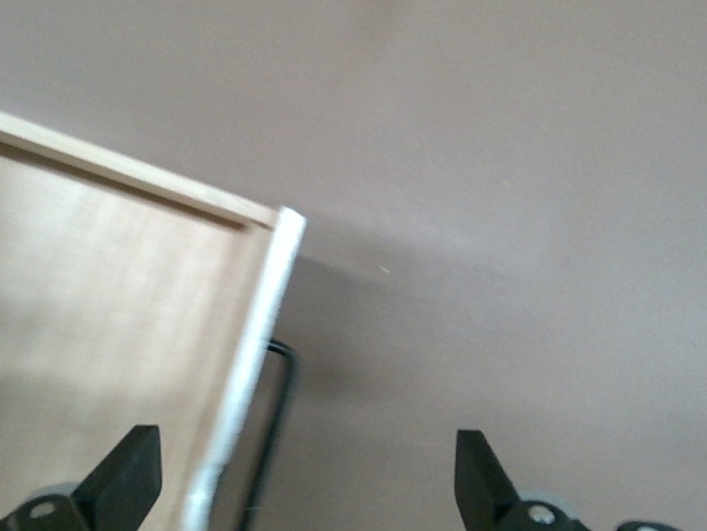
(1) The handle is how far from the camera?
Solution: 43.6 centimetres
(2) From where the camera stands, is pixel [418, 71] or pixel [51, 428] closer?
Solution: Pixel [51, 428]
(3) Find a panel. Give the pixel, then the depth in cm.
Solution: [246, 380], 26.7 centimetres
